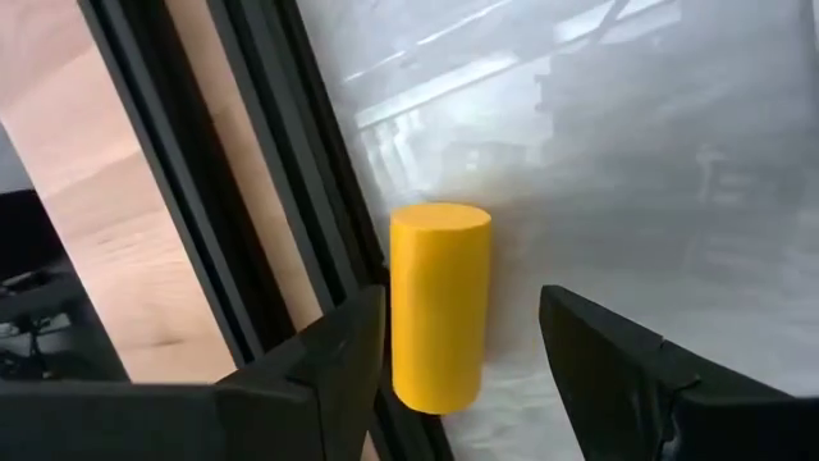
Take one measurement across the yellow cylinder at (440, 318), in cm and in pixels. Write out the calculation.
Physical span ≈ 6.4 cm
Opposite edges: (440, 202), (440, 414)
Span in pixels = 414 − 202 = 212 px
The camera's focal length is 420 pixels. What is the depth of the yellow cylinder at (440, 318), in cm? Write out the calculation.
Distance = focal length × physical span / span in pixels = 420 × 6.4 / 212 = 12.7 cm
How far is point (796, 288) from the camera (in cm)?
11.0
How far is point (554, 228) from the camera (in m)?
0.129
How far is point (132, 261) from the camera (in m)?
0.210
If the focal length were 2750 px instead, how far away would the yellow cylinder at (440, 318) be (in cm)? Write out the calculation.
Distance = focal length × physical span / span in pixels = 2750 × 6.4 / 212 = 83.0 cm
